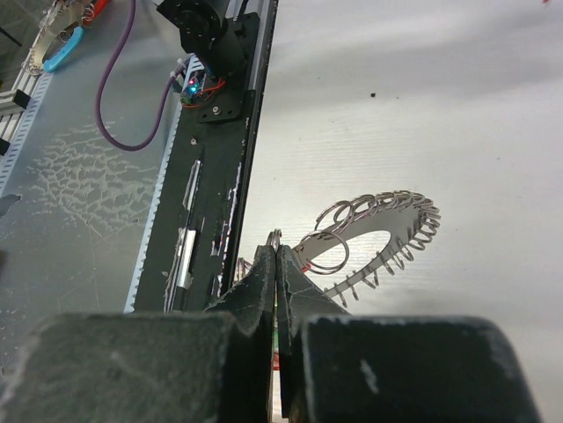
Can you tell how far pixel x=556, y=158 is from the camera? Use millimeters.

It's 315 millimeters away.

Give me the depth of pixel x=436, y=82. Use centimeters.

Its depth is about 38.6 centimeters.

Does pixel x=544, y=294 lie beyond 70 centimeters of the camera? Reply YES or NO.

NO

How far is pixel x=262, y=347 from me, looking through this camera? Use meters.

Close to 0.047 meters.

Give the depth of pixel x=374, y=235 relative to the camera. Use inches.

Roughly 13.5 inches from the viewpoint.

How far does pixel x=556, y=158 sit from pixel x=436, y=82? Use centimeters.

~14.4 centimeters

